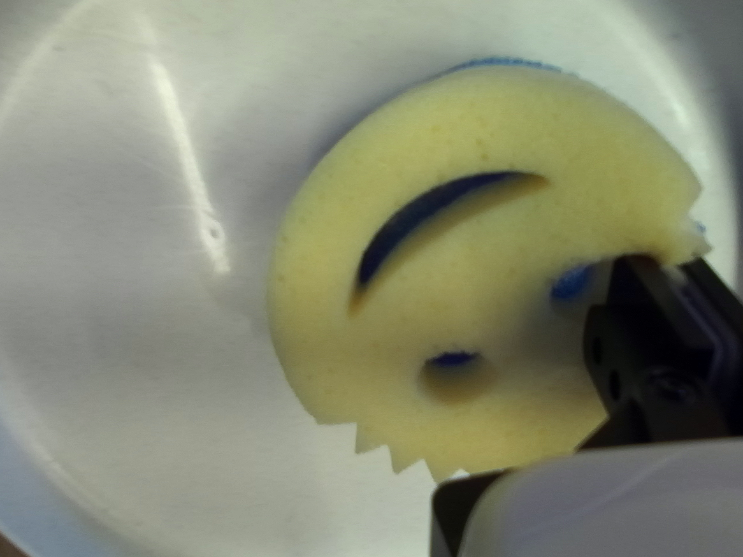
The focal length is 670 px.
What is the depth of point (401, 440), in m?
0.171
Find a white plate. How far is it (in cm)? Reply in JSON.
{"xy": [127, 86], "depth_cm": 16.3}
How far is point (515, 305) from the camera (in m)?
0.154
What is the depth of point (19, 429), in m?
0.206
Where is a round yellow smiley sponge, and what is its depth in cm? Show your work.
Pixel: (429, 354)
Edges: (361, 451), (586, 83)
Apparent span = √((586 - 361)² + (451 - 83)²) = 431 px
Actual span ≈ 10.0 cm
Distance = focal length · actual span / apparent span = 670 · 10.0 / 431 = 15.5 cm
